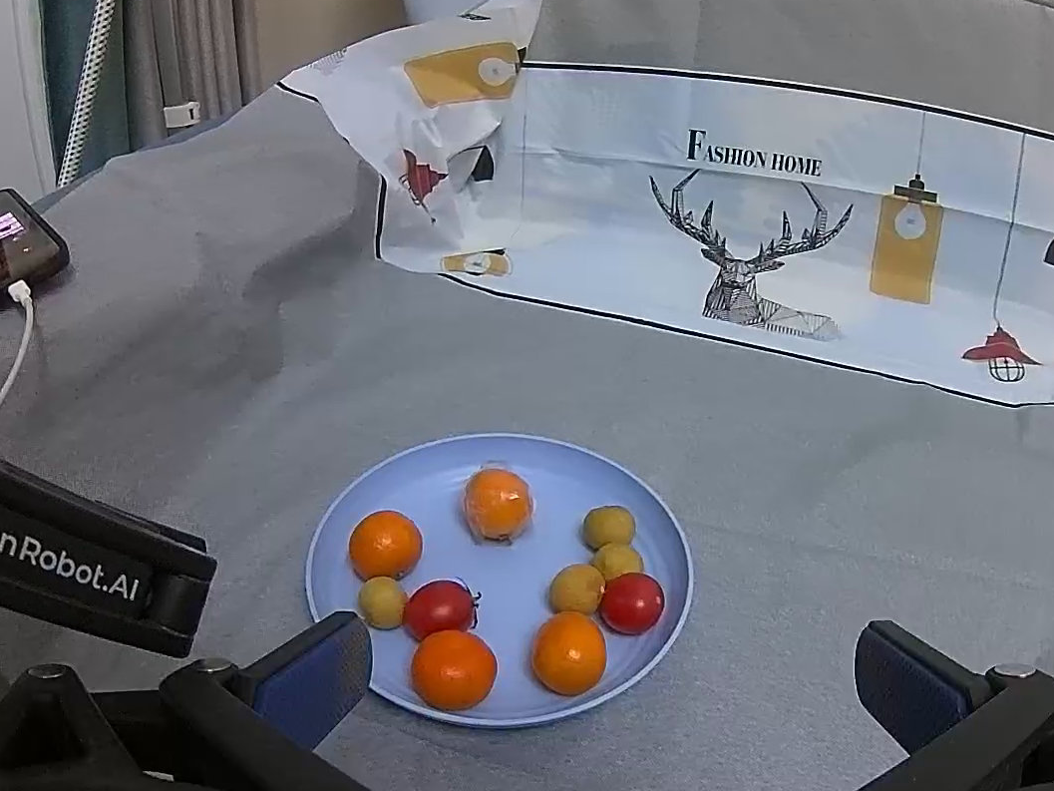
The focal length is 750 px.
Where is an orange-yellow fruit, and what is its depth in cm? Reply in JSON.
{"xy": [568, 648], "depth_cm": 32.4}
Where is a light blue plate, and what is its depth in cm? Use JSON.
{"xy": [419, 482], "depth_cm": 42.2}
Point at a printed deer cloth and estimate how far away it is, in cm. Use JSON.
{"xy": [883, 234], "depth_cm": 64.3}
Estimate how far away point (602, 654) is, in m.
0.33
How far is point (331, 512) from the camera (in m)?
0.38
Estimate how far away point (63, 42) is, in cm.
67.8
